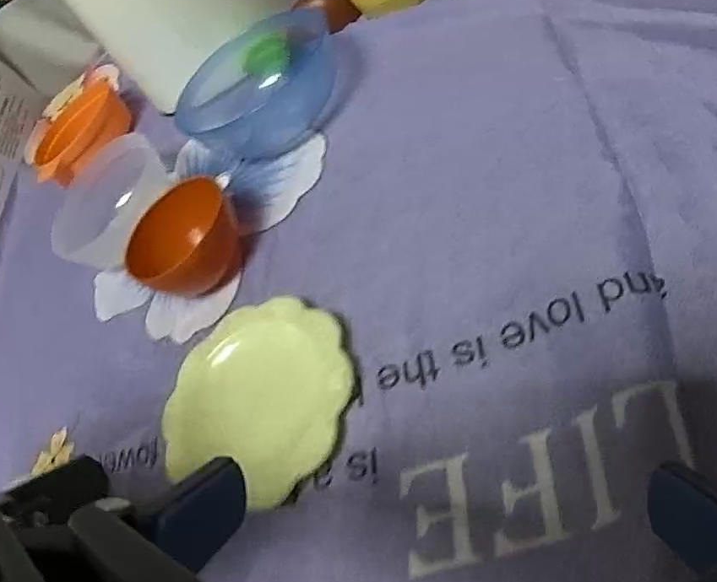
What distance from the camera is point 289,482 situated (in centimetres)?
23.3

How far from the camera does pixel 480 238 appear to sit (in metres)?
0.259

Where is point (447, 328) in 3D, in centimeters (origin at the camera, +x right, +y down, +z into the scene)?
(3.4, 1.5, 24.3)

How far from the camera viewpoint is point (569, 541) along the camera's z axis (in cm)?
17.6

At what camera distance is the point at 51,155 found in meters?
0.511

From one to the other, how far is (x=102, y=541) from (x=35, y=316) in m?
0.391

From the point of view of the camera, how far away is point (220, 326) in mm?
297

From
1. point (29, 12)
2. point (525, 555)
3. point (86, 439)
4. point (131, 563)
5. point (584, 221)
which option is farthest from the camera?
point (29, 12)

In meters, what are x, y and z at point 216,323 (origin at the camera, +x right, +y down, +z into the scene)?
(-0.072, 0.016, 0.312)

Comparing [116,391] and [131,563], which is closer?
[131,563]

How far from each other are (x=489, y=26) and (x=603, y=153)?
0.131 meters

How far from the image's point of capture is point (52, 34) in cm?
59.2

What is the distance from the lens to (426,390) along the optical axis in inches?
9.14

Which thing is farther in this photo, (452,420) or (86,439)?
(86,439)

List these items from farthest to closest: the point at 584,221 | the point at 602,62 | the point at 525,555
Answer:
the point at 602,62, the point at 584,221, the point at 525,555

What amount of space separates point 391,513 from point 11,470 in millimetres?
272

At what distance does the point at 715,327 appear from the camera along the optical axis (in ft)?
0.614

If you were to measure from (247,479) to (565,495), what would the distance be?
126mm

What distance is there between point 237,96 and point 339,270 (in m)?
0.184

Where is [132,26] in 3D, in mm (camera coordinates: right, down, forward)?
(-166, -187, 401)

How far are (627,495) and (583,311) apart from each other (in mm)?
70

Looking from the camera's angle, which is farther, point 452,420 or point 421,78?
point 421,78

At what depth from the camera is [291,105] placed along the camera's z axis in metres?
0.331
